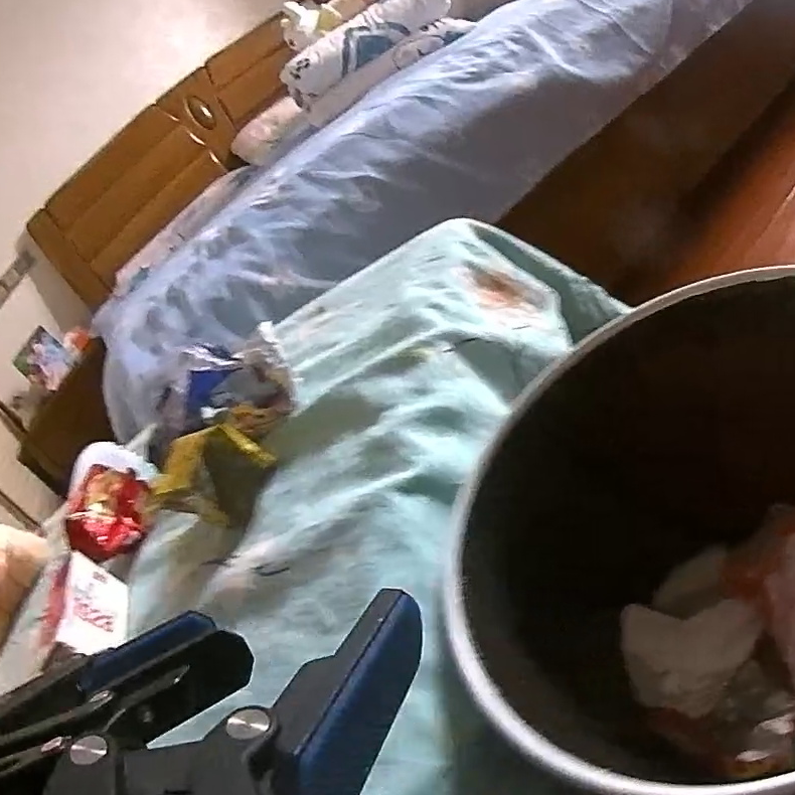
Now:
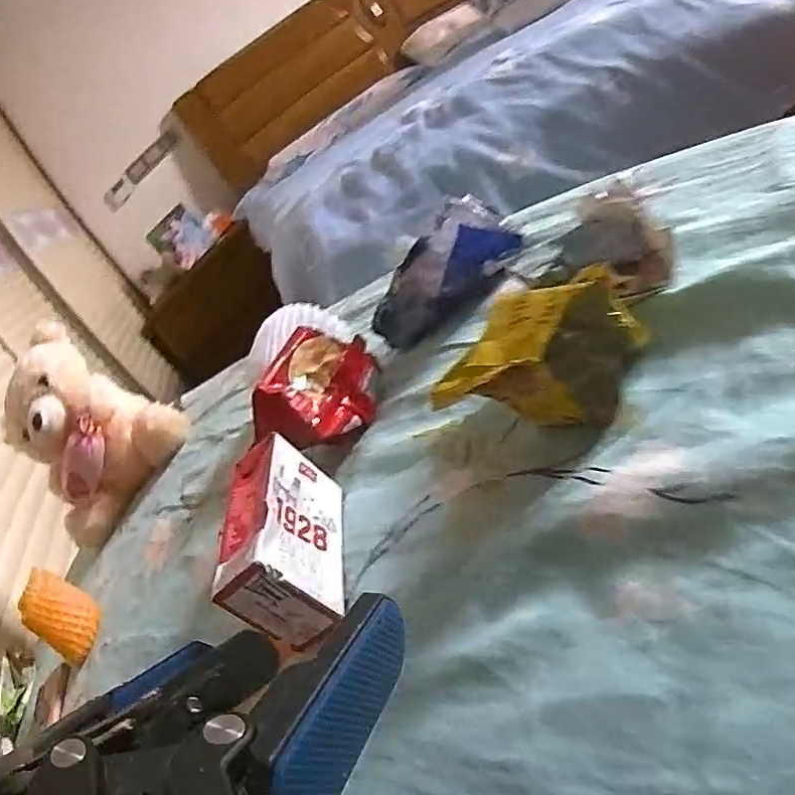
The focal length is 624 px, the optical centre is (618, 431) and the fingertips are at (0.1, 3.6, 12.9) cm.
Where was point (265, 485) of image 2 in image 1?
[66, 590]
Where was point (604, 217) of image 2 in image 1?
[252, 363]
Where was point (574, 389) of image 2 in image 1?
[219, 503]
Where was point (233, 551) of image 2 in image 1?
[50, 638]
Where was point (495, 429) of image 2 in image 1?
[202, 533]
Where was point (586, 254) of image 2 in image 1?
[243, 393]
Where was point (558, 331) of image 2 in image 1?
[200, 463]
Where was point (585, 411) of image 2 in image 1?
[231, 516]
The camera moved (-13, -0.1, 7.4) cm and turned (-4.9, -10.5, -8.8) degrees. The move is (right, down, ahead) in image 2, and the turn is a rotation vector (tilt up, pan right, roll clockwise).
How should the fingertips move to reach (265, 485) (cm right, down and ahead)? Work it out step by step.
Same point in image 1: (66, 590)
Lens distortion: too large to triangulate
Depth ≈ 22.9 cm
Right of the camera ≈ -14.7 cm
Down from the camera ≈ 2.2 cm
From the fingertips = (right, down, depth) − fingertips = (-14.7, 2.2, 22.9) − (0.1, 3.6, 12.9) = (-14.8, -1.4, 10.0) cm
Is that point where the fingertips would close? no
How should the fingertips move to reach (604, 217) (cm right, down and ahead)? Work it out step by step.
Same point in image 1: (252, 363)
Lens distortion: too large to triangulate
Depth ≈ 25.2 cm
Right of the camera ≈ -0.6 cm
Down from the camera ≈ -9.0 cm
From the fingertips = (right, down, depth) − fingertips = (-0.6, -9.0, 25.2) − (0.1, 3.6, 12.9) = (-0.7, -12.6, 12.3) cm
Is that point where the fingertips would close? no
